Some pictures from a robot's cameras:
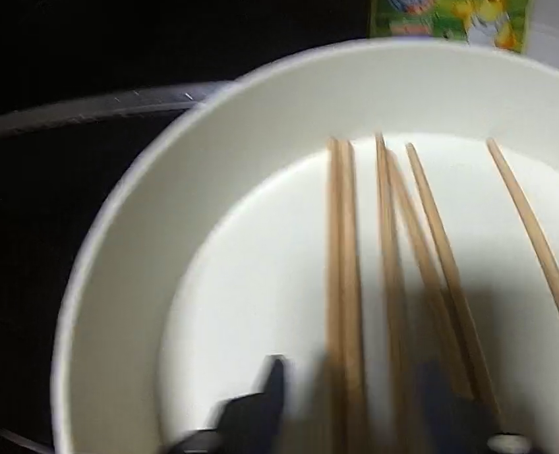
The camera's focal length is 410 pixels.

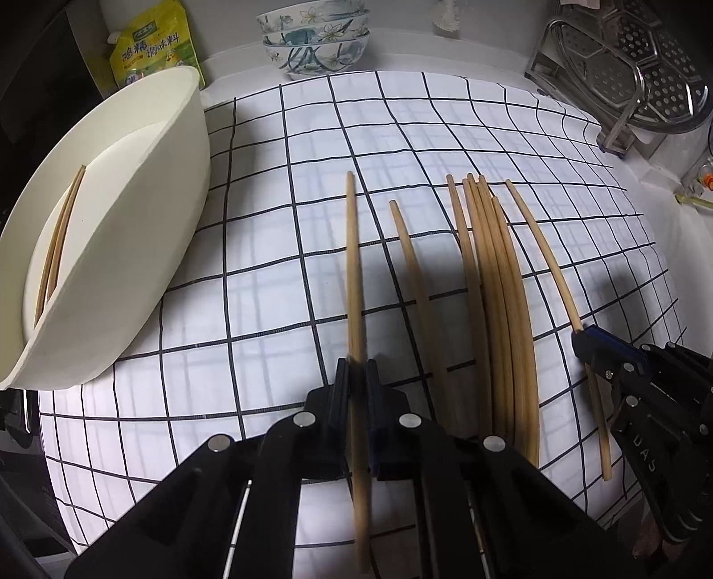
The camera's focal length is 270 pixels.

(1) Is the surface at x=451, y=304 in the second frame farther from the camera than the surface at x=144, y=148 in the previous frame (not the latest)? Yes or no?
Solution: no
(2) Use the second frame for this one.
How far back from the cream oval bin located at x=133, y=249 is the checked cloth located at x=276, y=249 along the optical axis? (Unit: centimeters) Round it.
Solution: 6 cm
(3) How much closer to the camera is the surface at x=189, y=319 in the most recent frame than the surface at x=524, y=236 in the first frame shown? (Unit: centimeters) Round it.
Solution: 4 cm
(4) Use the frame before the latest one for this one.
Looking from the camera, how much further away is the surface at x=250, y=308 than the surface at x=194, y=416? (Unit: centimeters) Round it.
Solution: 2 cm
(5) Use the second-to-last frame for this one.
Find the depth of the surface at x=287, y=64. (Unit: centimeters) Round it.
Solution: 18 cm
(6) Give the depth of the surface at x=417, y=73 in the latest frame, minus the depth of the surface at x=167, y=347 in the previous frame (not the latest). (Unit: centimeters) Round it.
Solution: 3 cm
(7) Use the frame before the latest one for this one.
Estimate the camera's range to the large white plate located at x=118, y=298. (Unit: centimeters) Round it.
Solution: 14 cm
